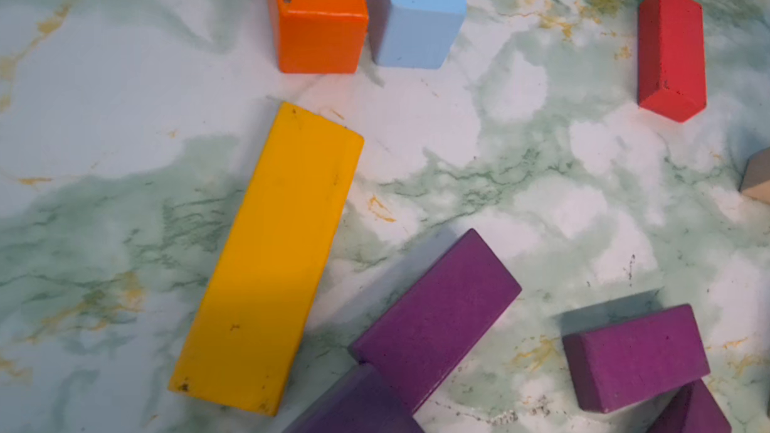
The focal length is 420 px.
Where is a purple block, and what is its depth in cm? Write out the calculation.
Location: (421, 338)
Endpoints: (409, 289), (470, 349)
Span in pixels = √((470 − 409)² + (349 − 289)²) = 86 px
Real span ≈ 2.9 cm
Distance from the camera = focal length × real span ÷ span in pixels = 420 × 2.9 ÷ 86 = 14.2 cm
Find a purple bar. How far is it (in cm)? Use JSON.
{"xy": [634, 359], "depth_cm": 16.8}
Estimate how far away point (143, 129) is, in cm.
14.0
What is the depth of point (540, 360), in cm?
17.1
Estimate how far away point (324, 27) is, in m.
0.141
